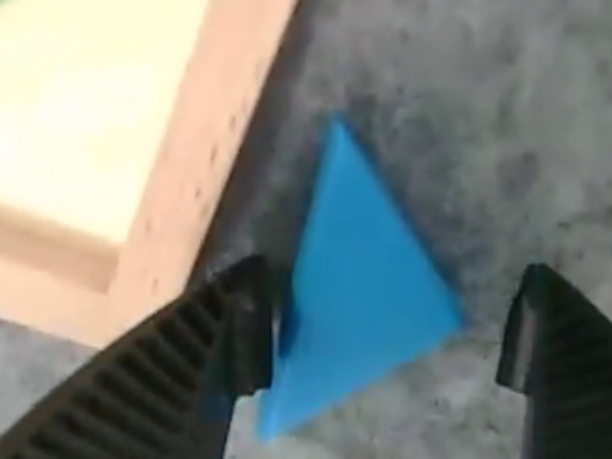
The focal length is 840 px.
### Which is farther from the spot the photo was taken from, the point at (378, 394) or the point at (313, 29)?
point at (378, 394)

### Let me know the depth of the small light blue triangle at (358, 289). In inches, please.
4.5

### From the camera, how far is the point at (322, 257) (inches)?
4.4

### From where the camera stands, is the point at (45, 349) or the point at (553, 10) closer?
point at (553, 10)

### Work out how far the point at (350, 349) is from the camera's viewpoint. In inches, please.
4.7

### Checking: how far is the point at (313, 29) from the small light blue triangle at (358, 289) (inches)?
1.4

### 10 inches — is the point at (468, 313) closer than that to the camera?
Yes.

